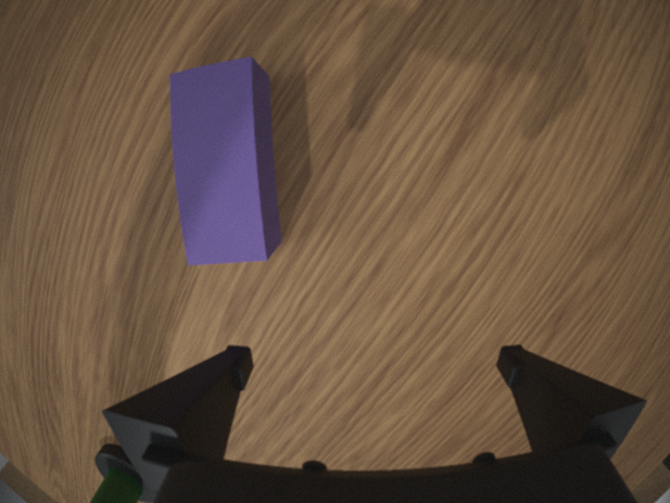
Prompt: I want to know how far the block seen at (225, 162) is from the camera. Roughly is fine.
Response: The block seen at (225, 162) sits about 151 mm away.

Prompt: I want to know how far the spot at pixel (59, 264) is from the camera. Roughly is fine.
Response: The spot at pixel (59, 264) sits about 213 mm away.

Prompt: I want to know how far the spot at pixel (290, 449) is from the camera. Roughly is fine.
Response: The spot at pixel (290, 449) sits about 252 mm away.

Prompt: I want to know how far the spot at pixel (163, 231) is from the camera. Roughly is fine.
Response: The spot at pixel (163, 231) sits about 203 mm away.

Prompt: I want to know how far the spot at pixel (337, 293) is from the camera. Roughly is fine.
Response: The spot at pixel (337, 293) sits about 211 mm away.

